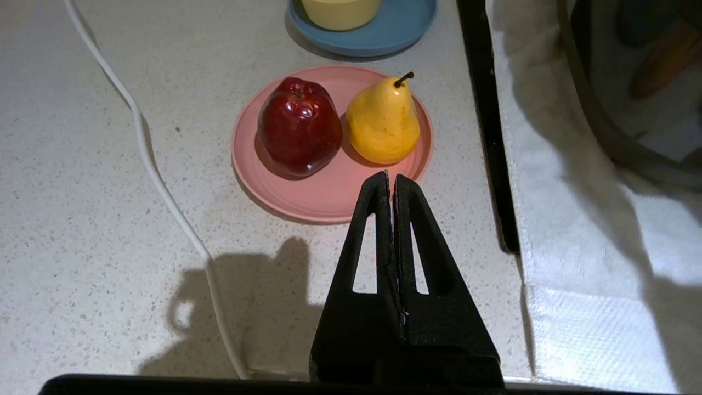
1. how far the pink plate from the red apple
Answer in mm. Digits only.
78
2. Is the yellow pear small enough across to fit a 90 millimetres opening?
yes
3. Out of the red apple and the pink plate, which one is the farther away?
pink plate
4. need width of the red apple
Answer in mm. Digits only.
75
